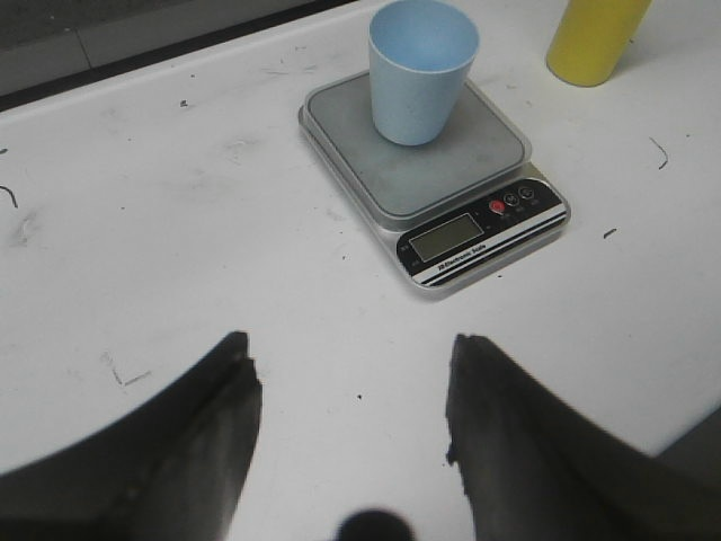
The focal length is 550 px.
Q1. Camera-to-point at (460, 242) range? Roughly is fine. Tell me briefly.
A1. About 16 inches.

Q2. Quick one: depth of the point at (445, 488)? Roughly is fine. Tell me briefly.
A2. The camera is 13 inches from the point at (445, 488).

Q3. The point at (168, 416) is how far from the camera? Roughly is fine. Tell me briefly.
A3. Maybe 3 inches.

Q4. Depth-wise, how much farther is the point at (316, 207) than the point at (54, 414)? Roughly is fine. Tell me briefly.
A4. Around 4 inches, I think.

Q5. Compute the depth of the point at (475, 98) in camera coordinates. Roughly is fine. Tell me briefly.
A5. I'd say 18 inches.

